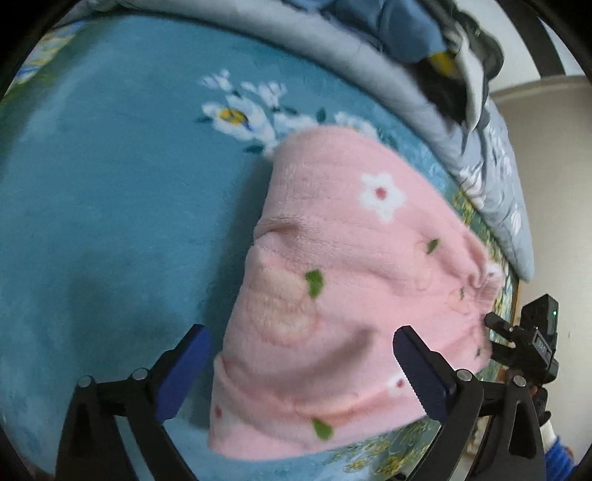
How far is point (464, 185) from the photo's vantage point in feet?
1.137

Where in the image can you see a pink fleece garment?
(352, 266)

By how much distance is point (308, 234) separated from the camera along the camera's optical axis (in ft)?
0.435

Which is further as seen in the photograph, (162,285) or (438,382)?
(162,285)

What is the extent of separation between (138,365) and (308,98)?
33.2 cm

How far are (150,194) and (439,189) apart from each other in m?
0.412

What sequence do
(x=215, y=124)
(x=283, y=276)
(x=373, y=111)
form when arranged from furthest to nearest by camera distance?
(x=373, y=111)
(x=215, y=124)
(x=283, y=276)

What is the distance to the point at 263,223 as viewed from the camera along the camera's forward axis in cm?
14.5

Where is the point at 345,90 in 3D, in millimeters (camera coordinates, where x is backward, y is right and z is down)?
(-248, 66, -231)

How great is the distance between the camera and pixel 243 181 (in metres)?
0.199

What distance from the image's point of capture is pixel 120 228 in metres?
0.148

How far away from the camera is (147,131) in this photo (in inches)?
6.23

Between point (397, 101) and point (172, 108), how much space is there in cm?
30.3

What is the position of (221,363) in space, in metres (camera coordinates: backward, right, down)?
(-0.136, -0.051, 0.072)

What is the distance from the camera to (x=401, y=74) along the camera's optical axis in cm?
22.8

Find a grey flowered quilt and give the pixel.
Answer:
[492, 178]

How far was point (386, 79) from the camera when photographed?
23.4 cm

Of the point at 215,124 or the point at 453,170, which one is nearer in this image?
the point at 215,124

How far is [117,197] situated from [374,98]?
35.0 cm

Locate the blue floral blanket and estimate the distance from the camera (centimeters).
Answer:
(111, 178), 14.2 centimeters
